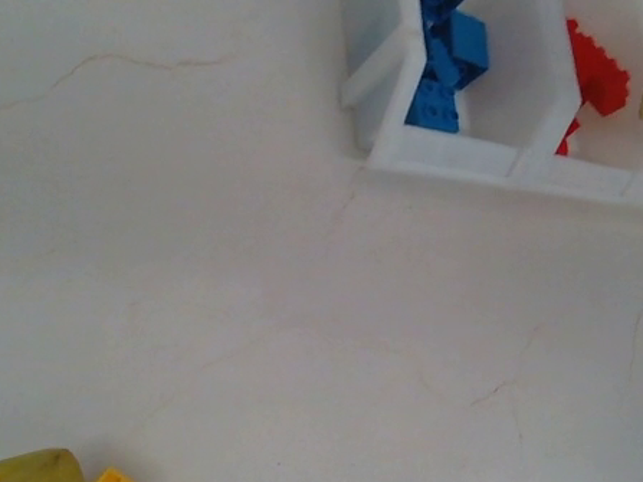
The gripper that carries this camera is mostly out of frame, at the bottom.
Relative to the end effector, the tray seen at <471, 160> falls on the right.
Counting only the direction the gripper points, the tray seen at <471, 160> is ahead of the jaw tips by 27.6 centimetres.
